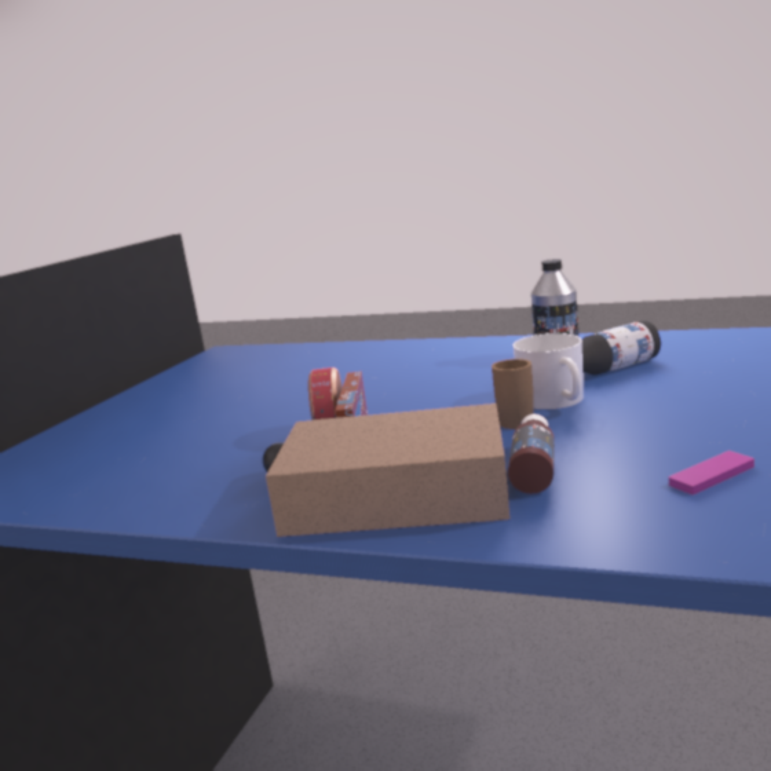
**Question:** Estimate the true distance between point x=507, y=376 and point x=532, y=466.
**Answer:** Approximately 17.9 cm

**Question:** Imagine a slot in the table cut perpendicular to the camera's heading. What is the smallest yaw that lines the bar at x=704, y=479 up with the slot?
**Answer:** Approximately 29°

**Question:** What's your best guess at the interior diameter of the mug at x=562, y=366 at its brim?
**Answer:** Approximately 8.4 cm

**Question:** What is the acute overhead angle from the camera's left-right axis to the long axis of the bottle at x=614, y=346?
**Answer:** Approximately 26°

